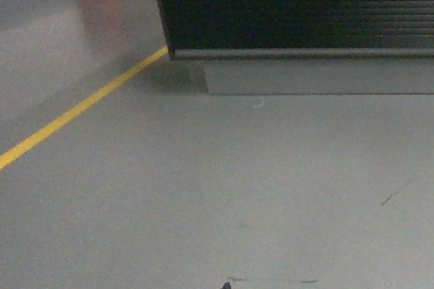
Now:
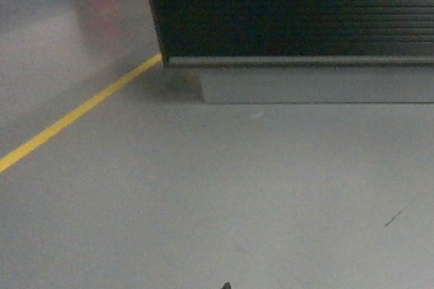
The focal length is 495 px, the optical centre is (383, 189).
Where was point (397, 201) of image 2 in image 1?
[394, 183]
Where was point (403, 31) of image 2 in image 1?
[400, 24]
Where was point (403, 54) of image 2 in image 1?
[400, 47]
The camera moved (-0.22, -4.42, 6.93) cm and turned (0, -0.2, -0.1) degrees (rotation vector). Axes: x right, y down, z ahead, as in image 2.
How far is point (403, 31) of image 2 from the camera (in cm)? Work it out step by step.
Match in image 1: (400, 24)
Lens distortion: small
Corrected for the turn = (400, 24) rotated by (0, 0.2, 0.1) degrees = (402, 24)
Disparity in y = 24 - 31 = -7 px, too small to triangulate
Depth ≈ 160.7 cm
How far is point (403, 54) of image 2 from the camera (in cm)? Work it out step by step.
Match in image 1: (400, 47)
Lens distortion: small
Corrected for the turn = (400, 47) rotated by (0, 0.2, 0.1) degrees = (402, 47)
Disparity in y = 47 - 54 = -7 px, too small to triangulate
Depth ≈ 164.3 cm
